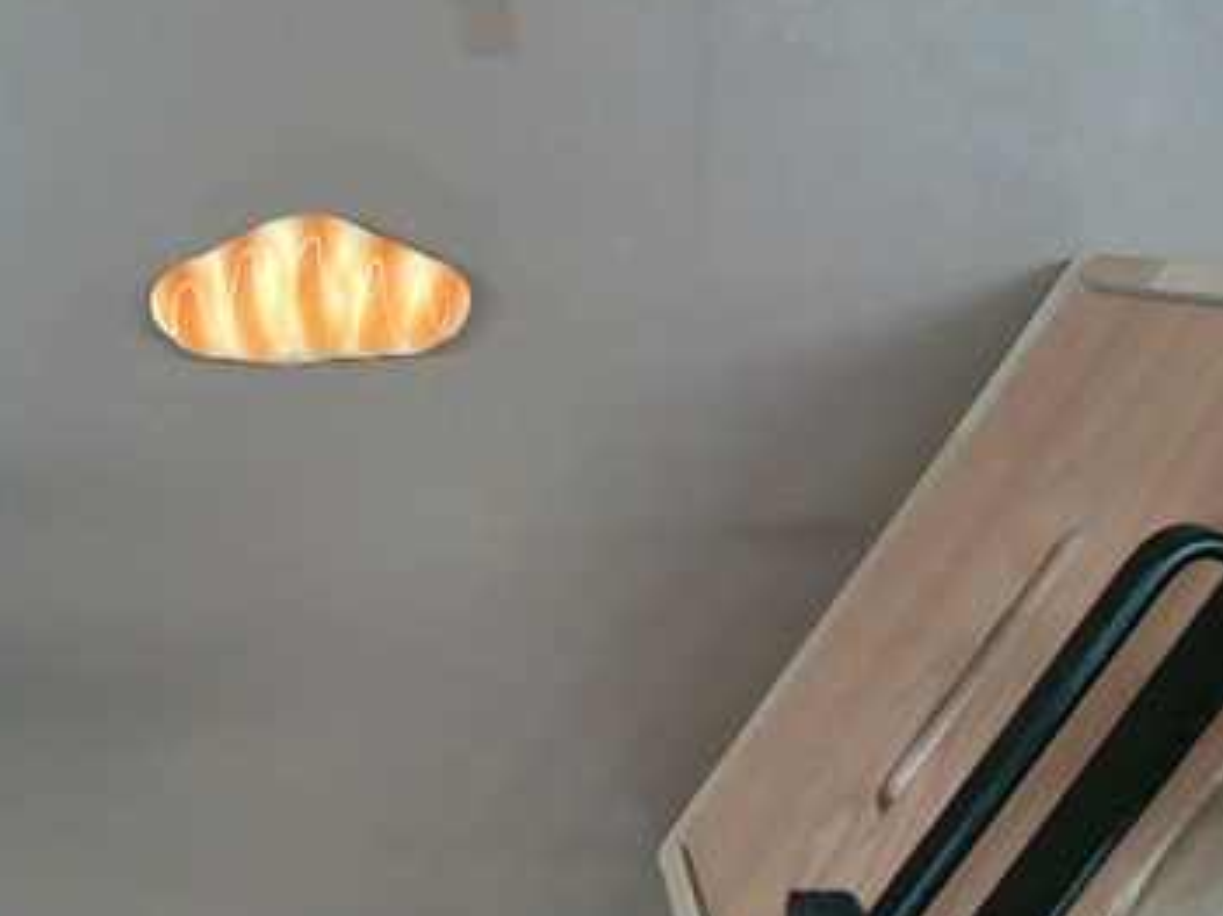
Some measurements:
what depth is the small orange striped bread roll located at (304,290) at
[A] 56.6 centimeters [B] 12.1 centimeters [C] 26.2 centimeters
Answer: A
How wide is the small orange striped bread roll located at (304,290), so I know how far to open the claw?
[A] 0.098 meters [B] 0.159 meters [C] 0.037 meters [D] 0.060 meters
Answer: D
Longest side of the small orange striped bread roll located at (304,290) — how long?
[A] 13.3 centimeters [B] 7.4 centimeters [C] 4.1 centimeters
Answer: A
